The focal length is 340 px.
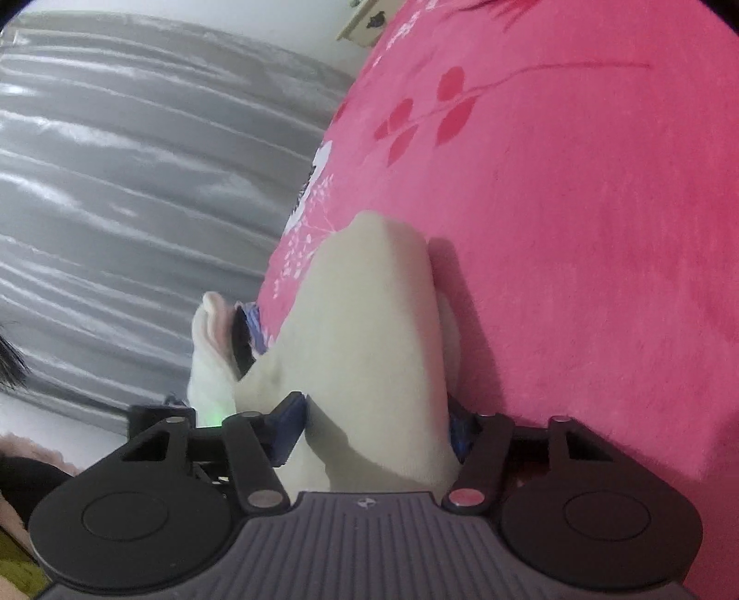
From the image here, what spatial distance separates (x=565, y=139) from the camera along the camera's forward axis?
131mm

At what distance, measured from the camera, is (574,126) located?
127 mm

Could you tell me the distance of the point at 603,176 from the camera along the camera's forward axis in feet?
0.36

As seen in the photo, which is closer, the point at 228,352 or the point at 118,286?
the point at 228,352

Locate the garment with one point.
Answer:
(365,333)

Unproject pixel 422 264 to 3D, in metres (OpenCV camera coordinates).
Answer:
(0.025, -0.023, 0.149)

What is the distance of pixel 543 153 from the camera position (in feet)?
0.47

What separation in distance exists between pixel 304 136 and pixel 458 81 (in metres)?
1.28

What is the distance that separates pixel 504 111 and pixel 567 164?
0.08 m

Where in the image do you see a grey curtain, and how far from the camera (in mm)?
(139, 162), 1150 mm

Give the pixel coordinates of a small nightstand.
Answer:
[365,23]

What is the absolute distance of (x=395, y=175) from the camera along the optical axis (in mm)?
305

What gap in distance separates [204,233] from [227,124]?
49.9 cm

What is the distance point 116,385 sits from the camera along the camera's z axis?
1400mm

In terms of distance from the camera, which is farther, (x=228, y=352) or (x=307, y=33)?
(x=307, y=33)

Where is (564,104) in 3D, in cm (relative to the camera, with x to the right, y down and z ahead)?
(10.5, -11.2, 13.4)

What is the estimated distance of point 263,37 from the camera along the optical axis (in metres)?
1.14

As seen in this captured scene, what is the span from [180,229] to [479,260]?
4.892 ft

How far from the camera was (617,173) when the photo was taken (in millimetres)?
103

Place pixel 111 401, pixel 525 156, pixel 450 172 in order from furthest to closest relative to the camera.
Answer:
pixel 111 401, pixel 450 172, pixel 525 156
